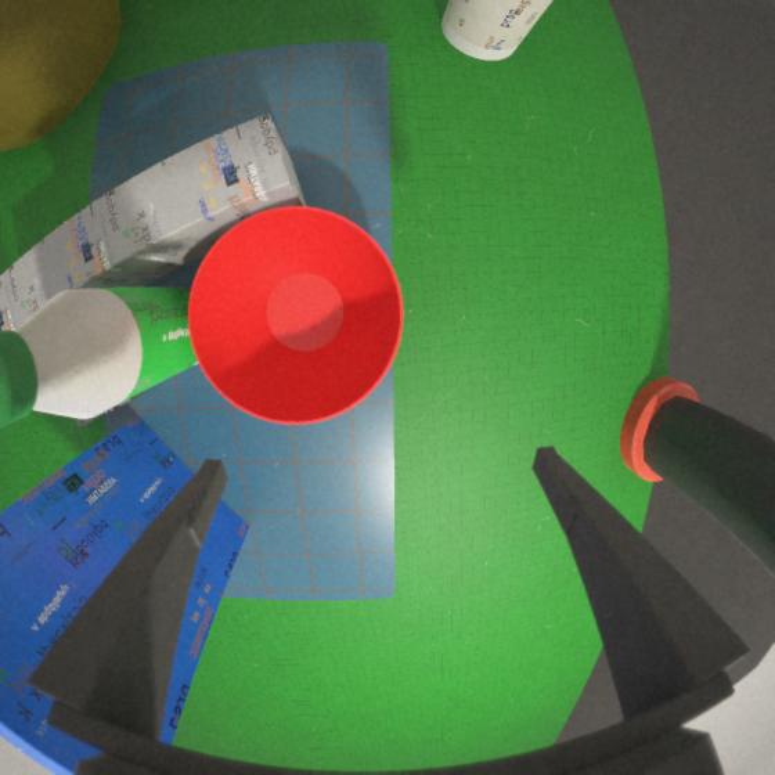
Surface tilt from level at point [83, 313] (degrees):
67
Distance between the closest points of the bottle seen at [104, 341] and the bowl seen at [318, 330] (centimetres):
0.4
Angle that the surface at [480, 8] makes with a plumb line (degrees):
0
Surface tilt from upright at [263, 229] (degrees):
19
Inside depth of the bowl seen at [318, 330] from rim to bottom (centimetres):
5.2
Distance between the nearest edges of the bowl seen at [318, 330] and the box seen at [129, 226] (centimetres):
0.3
